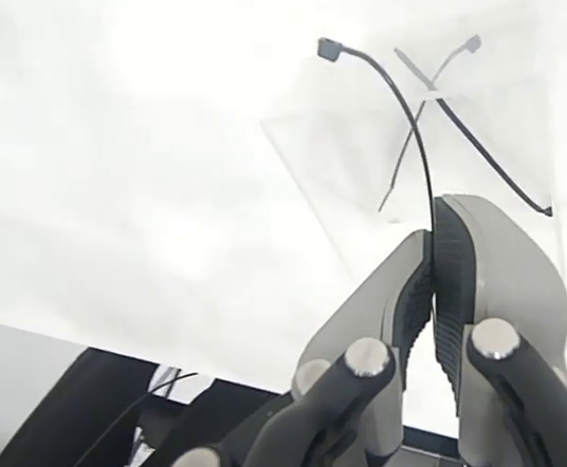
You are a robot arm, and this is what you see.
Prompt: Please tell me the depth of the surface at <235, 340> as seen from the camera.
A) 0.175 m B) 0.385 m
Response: B)

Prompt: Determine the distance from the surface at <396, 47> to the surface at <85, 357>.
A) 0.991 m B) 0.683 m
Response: A)

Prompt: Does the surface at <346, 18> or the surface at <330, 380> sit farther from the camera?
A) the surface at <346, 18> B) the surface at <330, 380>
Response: A)

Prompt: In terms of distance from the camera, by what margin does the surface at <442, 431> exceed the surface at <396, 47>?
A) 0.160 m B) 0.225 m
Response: B)

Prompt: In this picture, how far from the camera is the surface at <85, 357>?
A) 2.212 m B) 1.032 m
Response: B)

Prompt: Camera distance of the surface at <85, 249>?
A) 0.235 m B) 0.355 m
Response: B)

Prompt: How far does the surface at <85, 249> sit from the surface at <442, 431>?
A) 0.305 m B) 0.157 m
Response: A)

